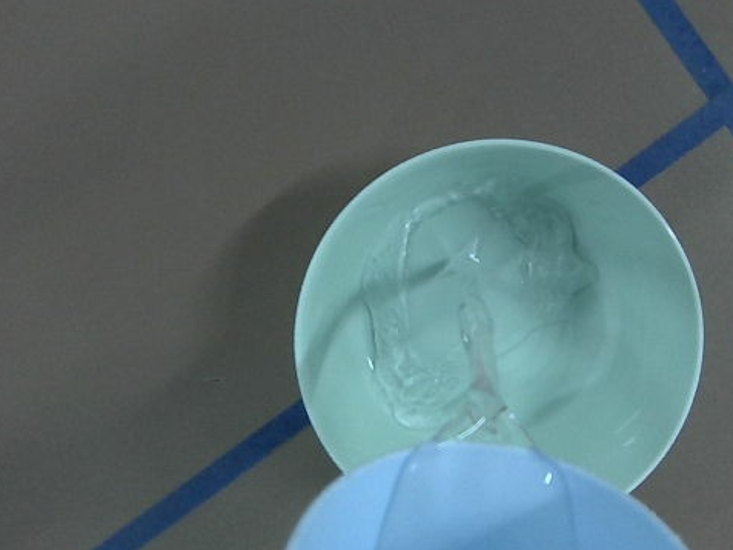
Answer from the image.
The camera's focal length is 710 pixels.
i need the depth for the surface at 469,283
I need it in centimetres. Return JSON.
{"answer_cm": 24.7}

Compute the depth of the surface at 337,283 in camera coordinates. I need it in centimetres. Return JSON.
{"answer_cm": 22.9}

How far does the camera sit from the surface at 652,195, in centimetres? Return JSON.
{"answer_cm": 24.3}

